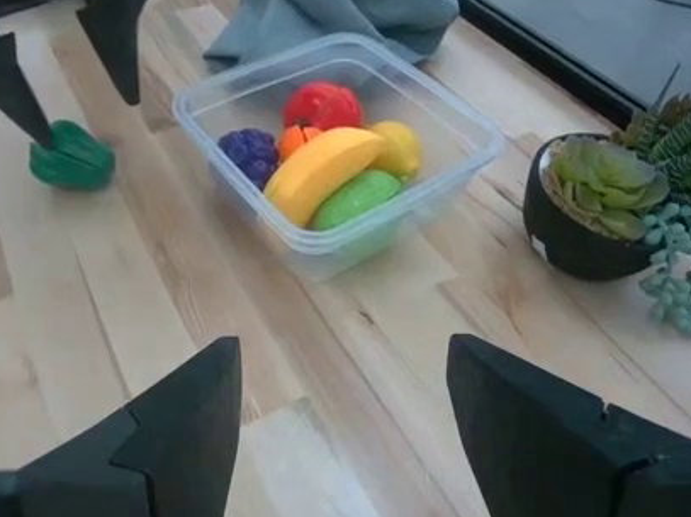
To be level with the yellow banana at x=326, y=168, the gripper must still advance 0.236 metres.
